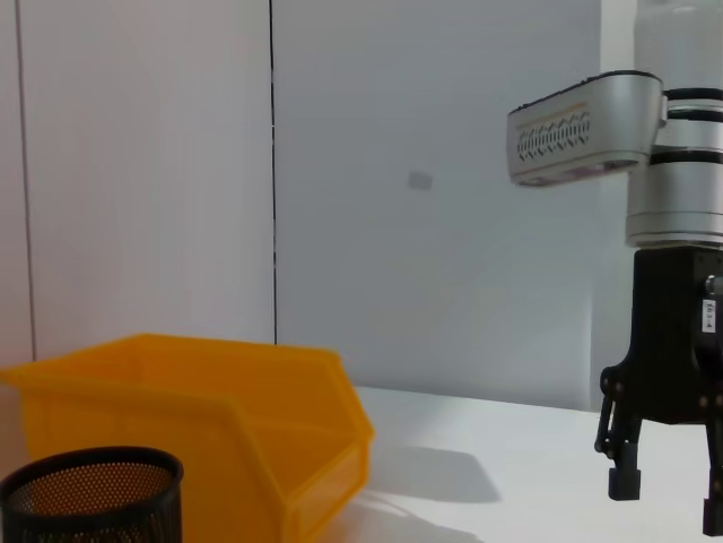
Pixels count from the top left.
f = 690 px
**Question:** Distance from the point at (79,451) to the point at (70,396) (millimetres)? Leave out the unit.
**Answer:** 99

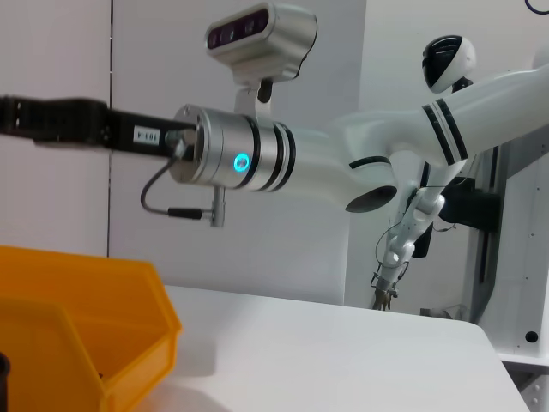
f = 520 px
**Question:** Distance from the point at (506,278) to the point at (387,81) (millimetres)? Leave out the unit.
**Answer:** 978

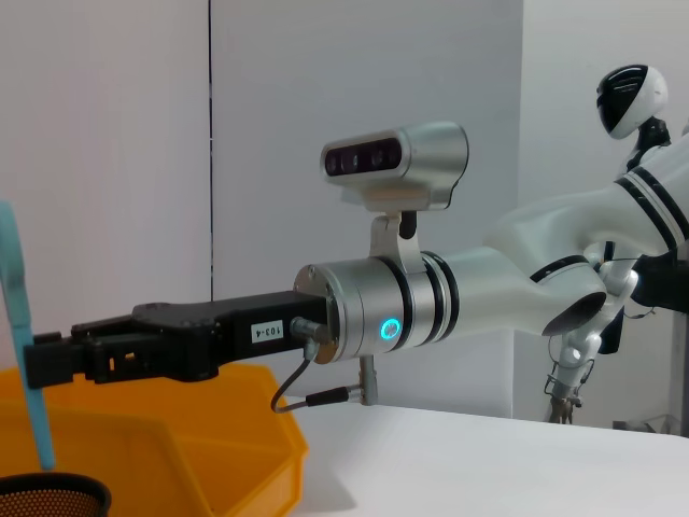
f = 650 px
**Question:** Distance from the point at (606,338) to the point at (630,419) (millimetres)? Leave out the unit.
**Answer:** 527

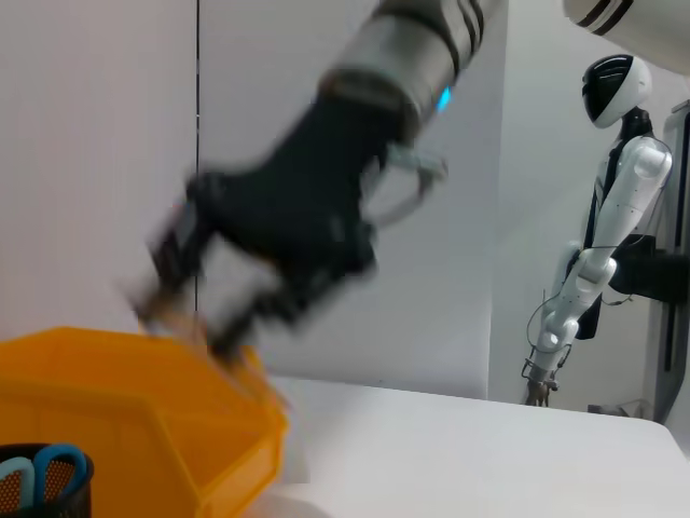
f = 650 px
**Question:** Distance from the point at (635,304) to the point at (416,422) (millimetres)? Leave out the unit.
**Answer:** 1748

